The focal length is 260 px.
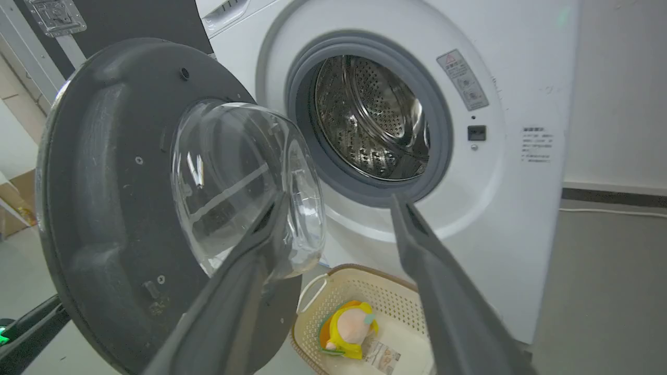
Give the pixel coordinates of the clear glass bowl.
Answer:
(239, 183)

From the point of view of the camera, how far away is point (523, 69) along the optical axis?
10.17 inches

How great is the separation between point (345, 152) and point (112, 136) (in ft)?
1.64

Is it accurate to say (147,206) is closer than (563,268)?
Yes

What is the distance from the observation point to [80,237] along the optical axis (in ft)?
0.62

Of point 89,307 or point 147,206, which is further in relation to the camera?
point 147,206

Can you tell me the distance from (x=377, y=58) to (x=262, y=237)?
34.4 centimetres

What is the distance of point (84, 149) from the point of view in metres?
0.20

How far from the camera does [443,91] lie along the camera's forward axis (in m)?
0.34

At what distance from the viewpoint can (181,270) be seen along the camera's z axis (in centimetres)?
24.8

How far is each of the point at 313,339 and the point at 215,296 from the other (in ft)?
2.06

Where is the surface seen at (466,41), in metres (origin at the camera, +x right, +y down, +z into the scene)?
(0.152, -0.161, 0.283)

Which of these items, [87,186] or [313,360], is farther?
[313,360]

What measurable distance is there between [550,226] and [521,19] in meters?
0.26

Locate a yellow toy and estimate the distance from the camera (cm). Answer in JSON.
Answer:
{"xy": [346, 330], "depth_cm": 53.3}

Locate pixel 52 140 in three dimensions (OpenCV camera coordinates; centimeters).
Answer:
(-20.8, -3.3, 18.1)

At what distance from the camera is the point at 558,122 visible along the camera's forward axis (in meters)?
0.27

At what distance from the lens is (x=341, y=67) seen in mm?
618

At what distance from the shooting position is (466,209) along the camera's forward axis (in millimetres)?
415
